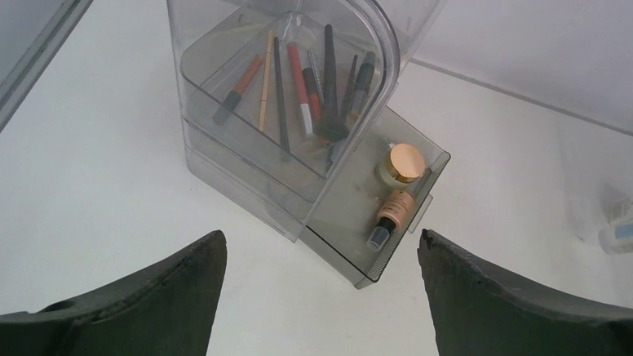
Left/right offset of the tan bottle with respect to the end effector? I need it in cm. Roughly is fine. Right 9 centimetres
How far should the hand move laterally to line up with the gold-lidded jar? I need it in cm. Roughly is fine. Right 11 centimetres
Robot self-check: advance 9 centimetres in gripper direction; still short of the tan bottle? Yes
